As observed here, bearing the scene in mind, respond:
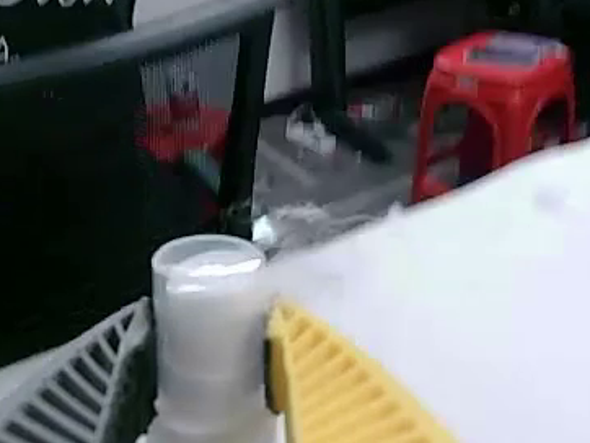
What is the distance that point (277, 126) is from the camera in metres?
2.495

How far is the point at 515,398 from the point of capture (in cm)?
46.3

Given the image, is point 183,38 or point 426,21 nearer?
point 183,38

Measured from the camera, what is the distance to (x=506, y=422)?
44.8 centimetres

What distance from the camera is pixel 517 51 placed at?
178.7 cm

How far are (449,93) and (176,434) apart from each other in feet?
5.681

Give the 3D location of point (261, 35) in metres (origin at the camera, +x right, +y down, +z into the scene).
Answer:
(-0.030, -0.169, 0.658)

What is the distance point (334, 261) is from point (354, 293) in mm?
41

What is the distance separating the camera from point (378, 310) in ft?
1.757

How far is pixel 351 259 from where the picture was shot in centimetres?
58.5

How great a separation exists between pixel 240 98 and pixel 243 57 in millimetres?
51

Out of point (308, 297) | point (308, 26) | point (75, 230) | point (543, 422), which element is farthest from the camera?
point (308, 26)

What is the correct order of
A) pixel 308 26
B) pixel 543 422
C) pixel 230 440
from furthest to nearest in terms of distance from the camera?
1. pixel 308 26
2. pixel 543 422
3. pixel 230 440

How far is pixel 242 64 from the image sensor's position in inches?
26.67

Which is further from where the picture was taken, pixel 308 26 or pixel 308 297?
pixel 308 26

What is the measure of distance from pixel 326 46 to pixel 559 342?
81.21 inches

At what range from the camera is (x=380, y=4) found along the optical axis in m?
2.411

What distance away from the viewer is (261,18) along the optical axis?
0.589m

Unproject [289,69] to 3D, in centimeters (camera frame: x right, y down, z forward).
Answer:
(-1.9, -53.2, 255.1)

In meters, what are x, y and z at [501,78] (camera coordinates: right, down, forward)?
(0.455, -0.318, 1.672)

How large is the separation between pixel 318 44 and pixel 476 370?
2.098m

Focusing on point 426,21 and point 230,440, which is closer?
point 230,440

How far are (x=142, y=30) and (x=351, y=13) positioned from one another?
1939mm
